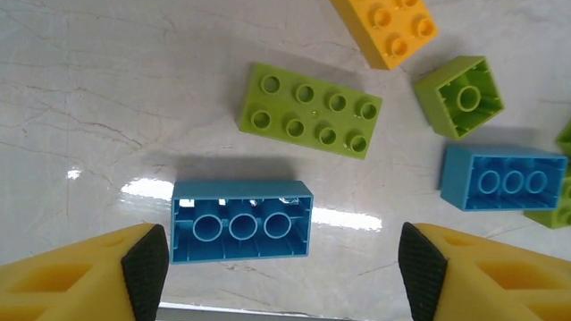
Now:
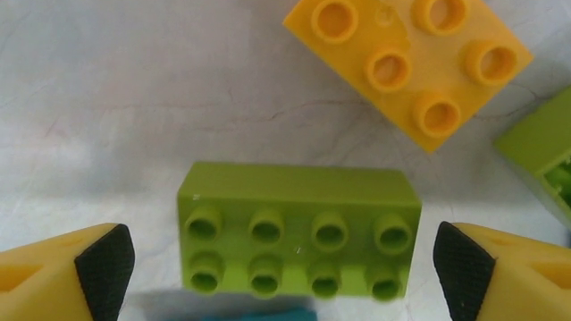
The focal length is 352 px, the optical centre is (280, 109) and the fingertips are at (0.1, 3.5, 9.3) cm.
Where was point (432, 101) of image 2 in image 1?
[398, 38]
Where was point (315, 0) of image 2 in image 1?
out of view
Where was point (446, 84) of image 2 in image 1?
[405, 32]
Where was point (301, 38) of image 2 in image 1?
out of view
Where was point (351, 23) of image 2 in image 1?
out of view
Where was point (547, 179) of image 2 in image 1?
[440, 91]
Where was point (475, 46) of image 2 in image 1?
[419, 17]
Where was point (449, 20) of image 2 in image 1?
[411, 2]
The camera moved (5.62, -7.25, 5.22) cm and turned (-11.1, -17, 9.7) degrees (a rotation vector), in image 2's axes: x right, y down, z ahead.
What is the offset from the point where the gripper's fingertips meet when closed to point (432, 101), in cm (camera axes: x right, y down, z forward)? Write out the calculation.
Match in image 1: (398, 38)
Lens distortion: small
Corrected for the turn = (398, 38) rotated by (11.1, 17, -9.7) degrees = (521, -90)
Disparity in y = -90 − 101 = -191 px
Pixels from centre = -90 − 109 = -199 px
Depth = (focal length × move down − pixels from centre × move ahead) / disparity = (352 × (-7.25) − (-199) × 5.22) / (-191) = (-2552 − (-1038.78)) / (-191) = -1513.22 / (-191) = 7.9 cm
Right of the camera = (x − centre x) × depth / focal length = (432 − 280) × 7.9 / 352 = 3.4 cm
Down from the camera = (y − centre y) × depth / focal length = (101 − 109) × 7.9 / 352 = -0.2 cm
Offset = (right, down, depth) − fingertips = (3.4, -0.2, 7.9) − (0.1, 3.5, 9.3) = (3.3, -3.7, -1.4) cm
Between the fingers? no
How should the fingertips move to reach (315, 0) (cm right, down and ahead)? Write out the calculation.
Match in image 1: out of view, so can't triangulate
Estimated depth ≈ 7.4 cm
Right of the camera = (x − centre x) × depth / focal length = (315 − 280) × 7.4 / 352 = 0.7 cm
Down from the camera = (y − centre y) × depth / focal length = (0 − 109) × 7.4 / 352 = -2.3 cm
Offset = (right, down, depth) − fingertips = (0.7, -2.3, 7.4) − (0.1, 3.5, 9.3) = (0.6, -5.8, -1.9) cm
Between the fingers? no
